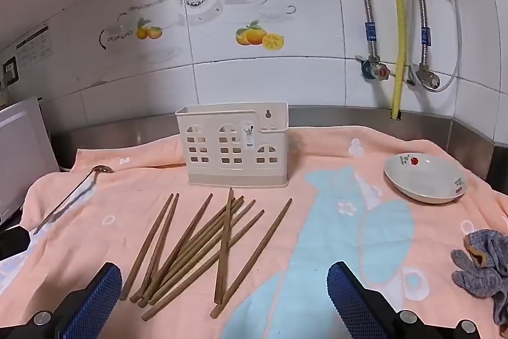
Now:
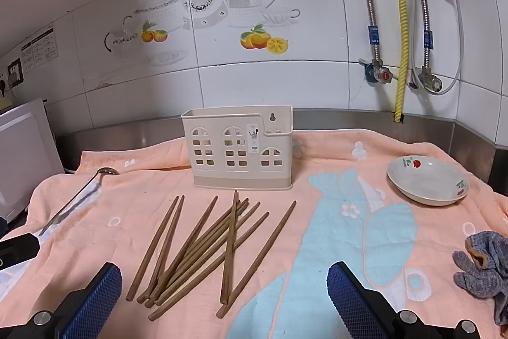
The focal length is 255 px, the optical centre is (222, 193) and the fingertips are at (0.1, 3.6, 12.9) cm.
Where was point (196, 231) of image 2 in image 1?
[190, 229]
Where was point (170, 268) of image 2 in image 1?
[163, 267]
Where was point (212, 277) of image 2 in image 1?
[206, 276]
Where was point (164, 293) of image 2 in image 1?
[157, 292]
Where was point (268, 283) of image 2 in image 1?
[263, 282]
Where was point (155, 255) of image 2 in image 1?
[149, 254]
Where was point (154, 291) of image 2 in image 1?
[148, 291]
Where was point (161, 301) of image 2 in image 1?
[155, 300]
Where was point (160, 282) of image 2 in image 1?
[153, 281]
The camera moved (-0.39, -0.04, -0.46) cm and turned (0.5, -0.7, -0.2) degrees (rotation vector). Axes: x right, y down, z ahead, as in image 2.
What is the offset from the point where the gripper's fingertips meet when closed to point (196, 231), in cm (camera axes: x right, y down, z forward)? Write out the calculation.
Match in image 1: (190, 229)
Lens distortion: small
Corrected for the turn = (190, 229) rotated by (-0.5, 0.7, 0.2) degrees = (193, 231)
Disparity in x = 193 - 196 = -3 px, too small to triangulate
Depth by eye: about 37.6 cm
Right of the camera = (x - centre x) * depth / focal length = (196 - 222) * 37.6 / 255 = -3.8 cm
Down from the camera = (y - centre y) * depth / focal length = (231 - 193) * 37.6 / 255 = 5.6 cm
Offset = (right, down, depth) - fingertips = (-3.8, 5.6, 37.6) - (0.1, 3.6, 12.9) = (-3.9, 2.0, 24.7) cm
If I closed now, would that point be between the fingertips? no
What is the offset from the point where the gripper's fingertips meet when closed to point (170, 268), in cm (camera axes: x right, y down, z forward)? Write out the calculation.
Match in image 1: (163, 267)
Lens distortion: small
Corrected for the turn = (163, 267) rotated by (-0.5, 0.7, 0.2) degrees = (166, 269)
Disparity in x = 166 - 170 = -4 px, too small to triangulate
Depth by eye: about 30.8 cm
Right of the camera: about -6.5 cm
Down from the camera: about 9.4 cm
Offset = (right, down, depth) - fingertips = (-6.5, 9.4, 30.8) - (0.1, 3.6, 12.9) = (-6.6, 5.8, 17.9) cm
If I closed now, would that point be between the fingertips? no
